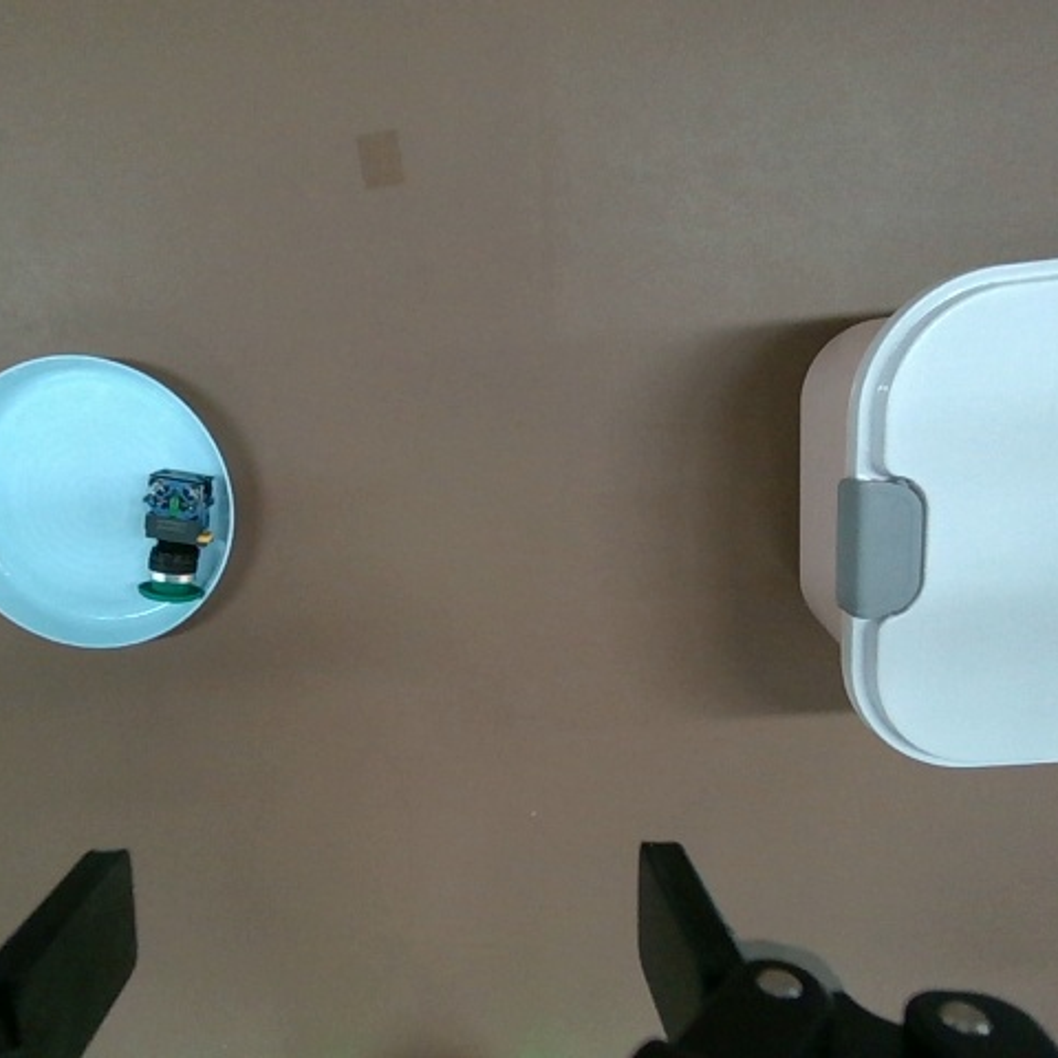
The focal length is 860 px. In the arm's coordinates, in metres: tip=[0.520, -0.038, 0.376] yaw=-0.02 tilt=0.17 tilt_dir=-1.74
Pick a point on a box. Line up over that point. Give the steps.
Box: at (1012, 552)
Where the gripper would land: (443, 482)
Gap right in the image ≈ 0.262 m
Gap up in the image ≈ -0.007 m
Image right, in the arm's axes = (cos(yaw), sin(yaw)) = (cos(-0.02), sin(-0.02)) = (1.000, -0.020)
Image up, in the arm's axes = (-sin(yaw), cos(yaw)) = (0.020, 1.000)
Move = gap right × image right + gap up × image up = 0.262 × (1.000, -0.020) + (-0.007) × (0.020, 1.000) = (0.262, -0.012) m
Goal = tip + move = (0.520, -0.038) + (0.262, -0.012) = (0.782, -0.050) m
Distance to move = √(0.262² + (-0.012)²) = 0.262 m
Lined up to begin with (within 0.02 m)? 0.262 ≥ 0.02, so no
